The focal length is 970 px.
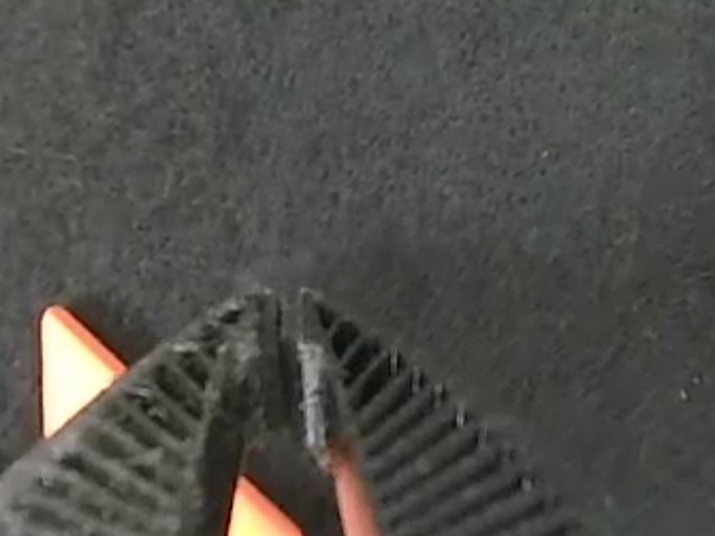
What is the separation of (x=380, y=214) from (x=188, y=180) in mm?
28

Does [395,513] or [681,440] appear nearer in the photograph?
[395,513]

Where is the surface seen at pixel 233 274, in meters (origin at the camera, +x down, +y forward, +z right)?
(0.001, 0.142, -0.018)

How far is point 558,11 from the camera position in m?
0.141

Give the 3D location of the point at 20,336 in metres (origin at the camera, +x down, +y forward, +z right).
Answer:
(0.010, 0.140, -0.048)

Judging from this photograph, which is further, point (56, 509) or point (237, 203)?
point (237, 203)

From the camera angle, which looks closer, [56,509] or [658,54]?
[56,509]

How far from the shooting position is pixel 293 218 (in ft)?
0.463

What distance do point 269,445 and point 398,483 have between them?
0.165 feet

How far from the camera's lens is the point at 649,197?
145 millimetres

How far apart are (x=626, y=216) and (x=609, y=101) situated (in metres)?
0.017

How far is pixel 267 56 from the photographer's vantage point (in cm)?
13.8

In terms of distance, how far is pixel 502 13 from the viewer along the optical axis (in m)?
0.140

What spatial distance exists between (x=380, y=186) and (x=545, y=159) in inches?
0.98

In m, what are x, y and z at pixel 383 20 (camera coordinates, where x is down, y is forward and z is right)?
(-0.036, 0.139, 0.004)

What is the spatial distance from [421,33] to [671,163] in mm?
42

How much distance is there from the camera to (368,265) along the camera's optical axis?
143mm

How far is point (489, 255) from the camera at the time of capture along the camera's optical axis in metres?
0.144

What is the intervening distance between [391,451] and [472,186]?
5.3 centimetres

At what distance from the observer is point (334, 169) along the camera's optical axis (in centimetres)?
14.1

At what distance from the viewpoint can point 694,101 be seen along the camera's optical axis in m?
0.144
